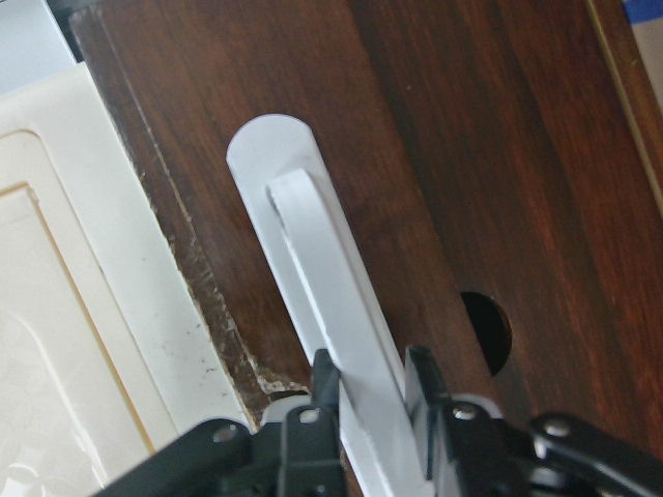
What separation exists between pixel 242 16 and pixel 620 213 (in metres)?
0.170

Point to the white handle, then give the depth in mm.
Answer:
[311, 259], 146 mm

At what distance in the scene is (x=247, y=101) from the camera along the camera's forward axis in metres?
0.182

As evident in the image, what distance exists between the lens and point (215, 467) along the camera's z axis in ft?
0.315

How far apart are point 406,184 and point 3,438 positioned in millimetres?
186

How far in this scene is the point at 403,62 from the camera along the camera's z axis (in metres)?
0.188

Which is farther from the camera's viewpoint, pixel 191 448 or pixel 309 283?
pixel 309 283

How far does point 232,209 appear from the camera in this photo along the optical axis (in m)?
0.183

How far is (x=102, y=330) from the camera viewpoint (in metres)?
0.189

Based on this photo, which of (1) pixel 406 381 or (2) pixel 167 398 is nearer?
(1) pixel 406 381

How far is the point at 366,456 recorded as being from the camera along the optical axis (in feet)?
0.473

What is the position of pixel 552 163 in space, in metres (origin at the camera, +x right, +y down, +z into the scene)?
(0.086, -0.034, 0.197)

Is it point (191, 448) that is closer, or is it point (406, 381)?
point (191, 448)

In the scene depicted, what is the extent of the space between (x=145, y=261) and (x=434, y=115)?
0.414 feet

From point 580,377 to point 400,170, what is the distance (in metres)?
0.116

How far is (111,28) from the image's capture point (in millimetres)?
176

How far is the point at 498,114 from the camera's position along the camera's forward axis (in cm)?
19.3

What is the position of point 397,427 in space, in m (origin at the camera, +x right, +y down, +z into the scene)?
(0.017, 0.053, 0.142)
